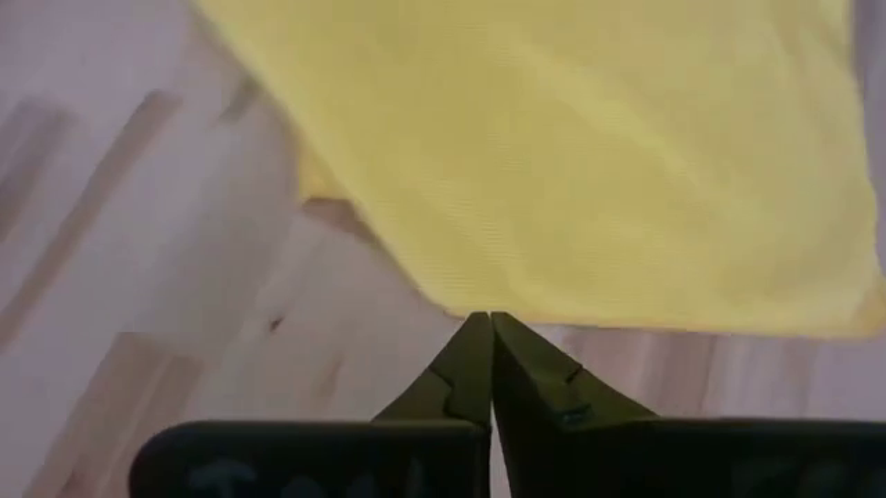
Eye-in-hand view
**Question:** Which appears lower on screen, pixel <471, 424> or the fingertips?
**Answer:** In the frame, pixel <471, 424> appears lower than the fingertips.

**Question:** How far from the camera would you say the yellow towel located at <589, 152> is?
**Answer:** That's 23.1 cm.

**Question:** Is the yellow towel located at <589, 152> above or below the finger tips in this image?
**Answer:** In the image, the yellow towel located at <589, 152> is above the finger tips.

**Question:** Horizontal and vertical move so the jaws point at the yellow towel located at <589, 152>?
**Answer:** That's 6.3 cm right and 2.2 cm up.

